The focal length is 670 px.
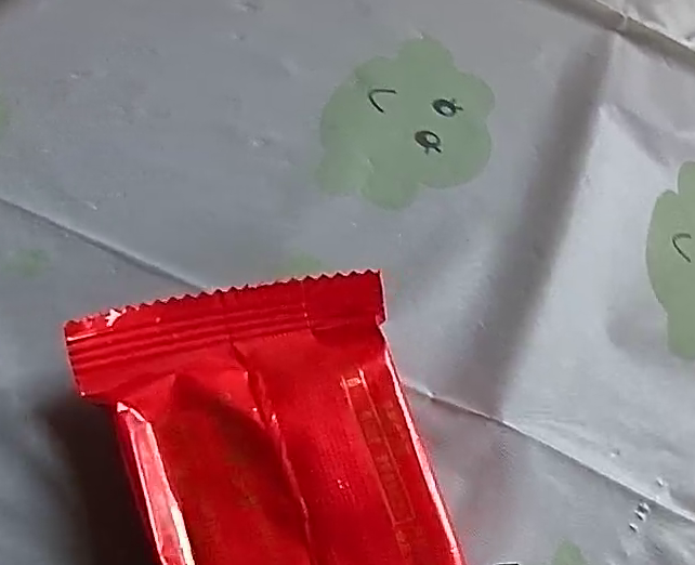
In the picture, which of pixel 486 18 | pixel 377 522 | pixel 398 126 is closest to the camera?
pixel 377 522

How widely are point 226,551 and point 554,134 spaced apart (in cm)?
14.1

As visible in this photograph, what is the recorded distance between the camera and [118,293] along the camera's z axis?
0.454ft

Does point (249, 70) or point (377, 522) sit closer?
point (377, 522)

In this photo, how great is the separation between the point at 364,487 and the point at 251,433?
2.1 cm

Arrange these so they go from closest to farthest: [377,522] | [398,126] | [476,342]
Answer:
[377,522]
[476,342]
[398,126]

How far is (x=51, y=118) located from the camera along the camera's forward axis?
0.162 m

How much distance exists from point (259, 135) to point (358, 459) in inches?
3.59

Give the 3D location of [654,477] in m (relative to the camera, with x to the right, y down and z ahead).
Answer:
(0.069, 0.041, 0.132)

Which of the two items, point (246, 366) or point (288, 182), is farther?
point (288, 182)

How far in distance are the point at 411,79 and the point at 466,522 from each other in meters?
0.121

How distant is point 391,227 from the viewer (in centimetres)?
15.6

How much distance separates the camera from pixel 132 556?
4.37 inches

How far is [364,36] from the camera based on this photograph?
191 millimetres

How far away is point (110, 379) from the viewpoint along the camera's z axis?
112 millimetres

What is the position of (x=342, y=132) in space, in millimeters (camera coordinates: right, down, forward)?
(-1, -39, 170)

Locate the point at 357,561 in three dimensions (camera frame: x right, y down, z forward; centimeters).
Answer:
(0.2, 4.5, 10.1)

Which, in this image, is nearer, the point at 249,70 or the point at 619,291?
the point at 619,291

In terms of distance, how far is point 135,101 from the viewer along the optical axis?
0.549ft

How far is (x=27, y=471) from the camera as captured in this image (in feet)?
0.380

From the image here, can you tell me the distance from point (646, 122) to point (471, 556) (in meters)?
0.144

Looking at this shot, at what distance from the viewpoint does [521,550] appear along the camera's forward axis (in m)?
0.121

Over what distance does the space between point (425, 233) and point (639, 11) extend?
0.481 feet
